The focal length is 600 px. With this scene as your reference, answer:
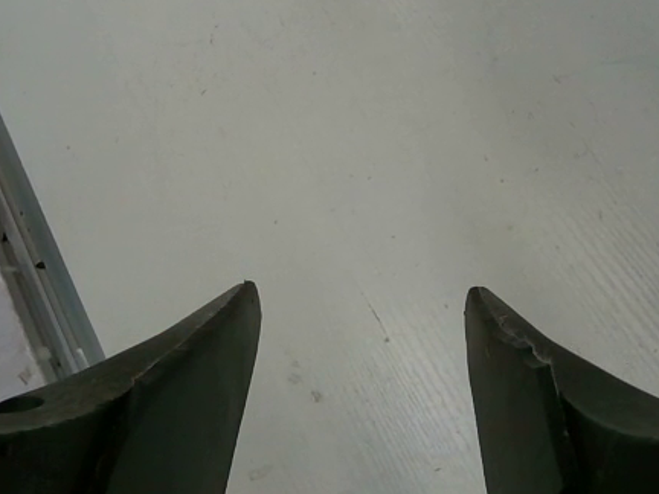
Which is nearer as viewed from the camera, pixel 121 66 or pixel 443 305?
pixel 443 305

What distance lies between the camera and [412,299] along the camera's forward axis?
301 millimetres

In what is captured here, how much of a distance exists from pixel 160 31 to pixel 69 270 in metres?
0.160

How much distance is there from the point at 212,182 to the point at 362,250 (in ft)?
0.334

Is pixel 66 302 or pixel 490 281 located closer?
pixel 490 281

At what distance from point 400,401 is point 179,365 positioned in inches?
8.52

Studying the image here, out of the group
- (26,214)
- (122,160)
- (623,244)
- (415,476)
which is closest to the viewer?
(623,244)

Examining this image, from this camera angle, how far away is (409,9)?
320 mm

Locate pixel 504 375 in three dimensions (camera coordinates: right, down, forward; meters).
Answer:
(0.031, 0.023, 0.103)

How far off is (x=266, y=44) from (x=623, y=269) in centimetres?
23.2

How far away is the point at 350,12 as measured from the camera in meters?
0.334

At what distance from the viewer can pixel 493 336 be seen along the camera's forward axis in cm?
11.2

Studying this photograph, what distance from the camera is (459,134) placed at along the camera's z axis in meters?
0.301

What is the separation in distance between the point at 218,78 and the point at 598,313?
0.250m

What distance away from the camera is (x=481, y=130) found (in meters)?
0.298

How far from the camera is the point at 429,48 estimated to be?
31.3 centimetres

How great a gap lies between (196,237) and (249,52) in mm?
113

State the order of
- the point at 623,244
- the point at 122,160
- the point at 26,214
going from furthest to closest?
the point at 26,214 → the point at 122,160 → the point at 623,244

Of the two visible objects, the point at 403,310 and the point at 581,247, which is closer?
the point at 581,247

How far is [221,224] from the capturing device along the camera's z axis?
349mm

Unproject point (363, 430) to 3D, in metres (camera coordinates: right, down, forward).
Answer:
(0.018, 0.093, 0.303)

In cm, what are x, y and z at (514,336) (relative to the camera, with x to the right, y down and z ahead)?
(3.4, 1.6, 10.6)

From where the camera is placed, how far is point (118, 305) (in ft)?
1.211
